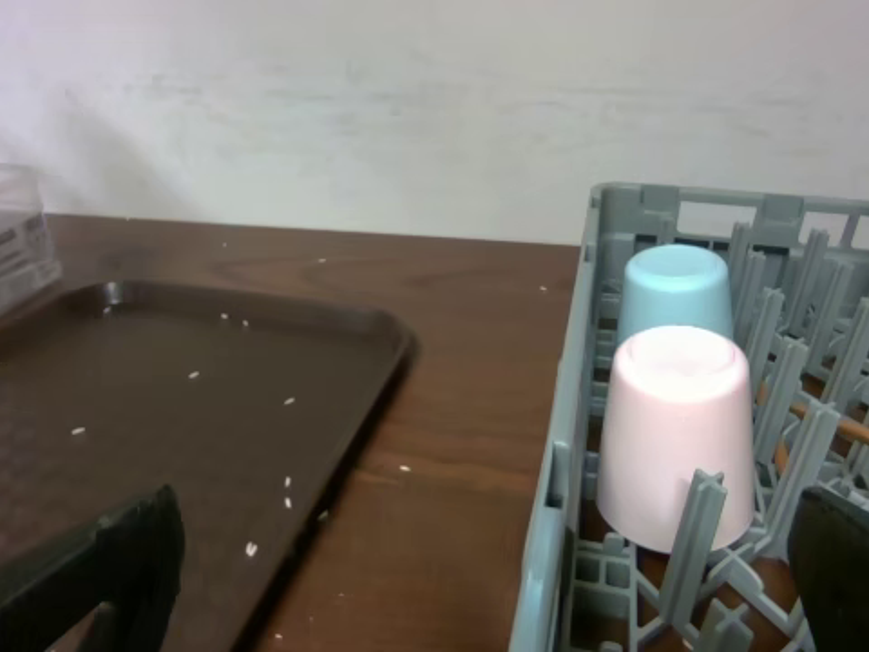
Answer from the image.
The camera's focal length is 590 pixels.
The gap between the jaw tips and the pale pink cup at (678, 413) is about 16 cm.
The arm's lateral step to align the jaws with the small light blue cup at (674, 296) is 9 cm to the right.
